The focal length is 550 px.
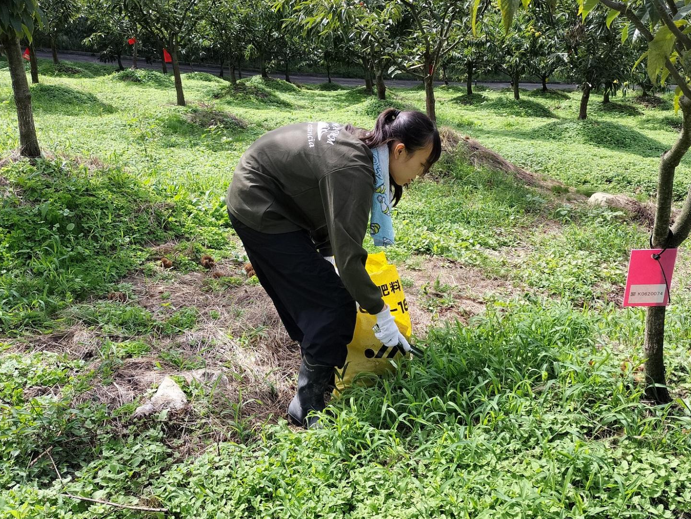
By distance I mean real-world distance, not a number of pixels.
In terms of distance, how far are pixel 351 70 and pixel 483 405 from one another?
32191 mm

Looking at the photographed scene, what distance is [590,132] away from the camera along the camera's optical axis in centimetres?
1186

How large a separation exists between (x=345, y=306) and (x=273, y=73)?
30269 mm

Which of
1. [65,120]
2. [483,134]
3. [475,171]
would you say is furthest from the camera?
[483,134]

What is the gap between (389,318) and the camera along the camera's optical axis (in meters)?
2.54

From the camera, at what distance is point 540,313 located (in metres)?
3.16

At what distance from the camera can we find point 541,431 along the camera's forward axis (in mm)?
2161

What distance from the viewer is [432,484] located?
6.54 feet

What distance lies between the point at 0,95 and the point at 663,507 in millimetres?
14460

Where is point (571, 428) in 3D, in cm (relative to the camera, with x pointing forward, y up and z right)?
(211, -67, 89)

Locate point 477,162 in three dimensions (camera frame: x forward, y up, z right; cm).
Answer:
(764, 133, 183)

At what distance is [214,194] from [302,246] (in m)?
2.99

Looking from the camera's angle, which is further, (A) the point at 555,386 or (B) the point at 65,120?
(B) the point at 65,120

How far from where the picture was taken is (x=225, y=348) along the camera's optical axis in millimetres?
3133

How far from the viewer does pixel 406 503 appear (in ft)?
6.40

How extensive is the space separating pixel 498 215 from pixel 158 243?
11.0ft

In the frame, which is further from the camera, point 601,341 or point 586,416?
point 601,341

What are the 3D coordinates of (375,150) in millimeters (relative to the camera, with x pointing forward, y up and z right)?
(2439, 474, 135)

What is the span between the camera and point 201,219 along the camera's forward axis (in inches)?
190

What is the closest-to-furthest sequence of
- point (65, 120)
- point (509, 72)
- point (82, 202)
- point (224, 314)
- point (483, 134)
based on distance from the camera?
point (224, 314)
point (82, 202)
point (65, 120)
point (483, 134)
point (509, 72)

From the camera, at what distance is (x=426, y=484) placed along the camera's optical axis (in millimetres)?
2011

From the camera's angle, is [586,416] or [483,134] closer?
[586,416]

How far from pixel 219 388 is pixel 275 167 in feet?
3.74
